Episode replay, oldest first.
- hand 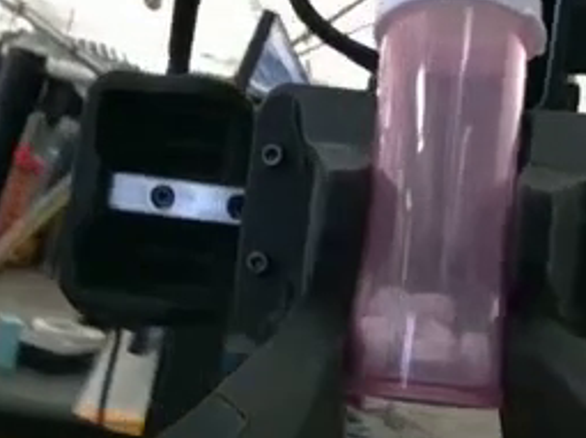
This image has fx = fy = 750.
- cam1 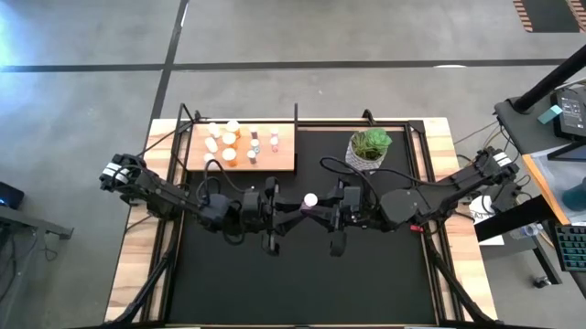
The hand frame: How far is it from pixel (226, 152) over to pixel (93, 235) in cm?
3.8 centimetres

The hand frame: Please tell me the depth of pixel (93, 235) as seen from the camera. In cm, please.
18.6 centimetres

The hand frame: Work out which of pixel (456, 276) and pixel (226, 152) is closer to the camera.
pixel (456, 276)

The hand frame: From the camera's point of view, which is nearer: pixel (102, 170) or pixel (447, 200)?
pixel (447, 200)

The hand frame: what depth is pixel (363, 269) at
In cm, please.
10.0 centimetres

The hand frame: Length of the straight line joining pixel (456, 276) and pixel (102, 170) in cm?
11.3 centimetres

